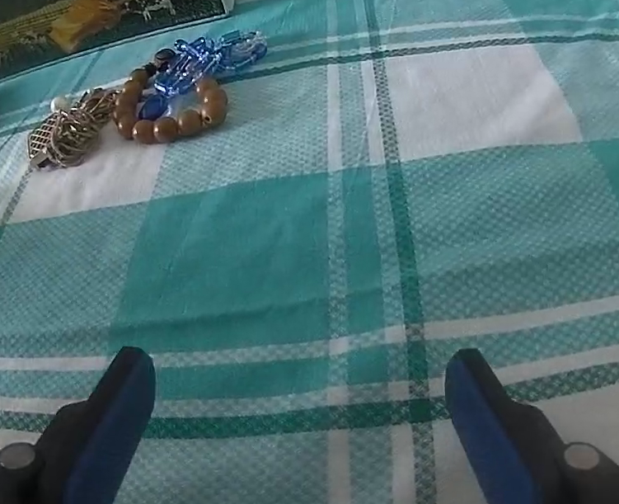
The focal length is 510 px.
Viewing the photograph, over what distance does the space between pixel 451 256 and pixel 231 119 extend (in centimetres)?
12.0

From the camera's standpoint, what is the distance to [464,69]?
214 mm

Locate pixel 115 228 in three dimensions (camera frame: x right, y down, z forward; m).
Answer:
(-0.076, -0.008, 0.190)

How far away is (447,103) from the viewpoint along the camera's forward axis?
0.658ft

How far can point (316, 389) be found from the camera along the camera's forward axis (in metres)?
0.136

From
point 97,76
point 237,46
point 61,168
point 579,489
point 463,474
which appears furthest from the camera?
point 97,76

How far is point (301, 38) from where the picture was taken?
256 mm

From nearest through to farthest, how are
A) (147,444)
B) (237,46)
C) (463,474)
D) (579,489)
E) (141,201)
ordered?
1. (579,489)
2. (463,474)
3. (147,444)
4. (141,201)
5. (237,46)

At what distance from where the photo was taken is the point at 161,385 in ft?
0.475

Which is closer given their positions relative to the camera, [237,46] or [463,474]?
[463,474]

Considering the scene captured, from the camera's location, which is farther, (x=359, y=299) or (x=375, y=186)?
(x=375, y=186)

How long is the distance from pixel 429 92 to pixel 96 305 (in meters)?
0.160

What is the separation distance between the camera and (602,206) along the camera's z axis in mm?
154

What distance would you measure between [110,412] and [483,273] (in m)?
0.111

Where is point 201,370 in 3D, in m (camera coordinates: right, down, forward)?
(-0.032, 0.036, 0.146)

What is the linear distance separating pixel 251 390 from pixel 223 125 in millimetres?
125

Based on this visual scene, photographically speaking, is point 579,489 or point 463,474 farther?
point 463,474

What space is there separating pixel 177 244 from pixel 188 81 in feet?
0.316

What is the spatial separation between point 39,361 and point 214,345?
0.066 m

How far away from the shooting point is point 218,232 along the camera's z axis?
0.585 feet

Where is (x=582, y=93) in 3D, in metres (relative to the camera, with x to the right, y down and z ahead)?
(0.120, -0.067, 0.190)

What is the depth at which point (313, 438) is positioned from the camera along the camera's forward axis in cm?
12.7

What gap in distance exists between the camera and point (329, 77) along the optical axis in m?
0.227
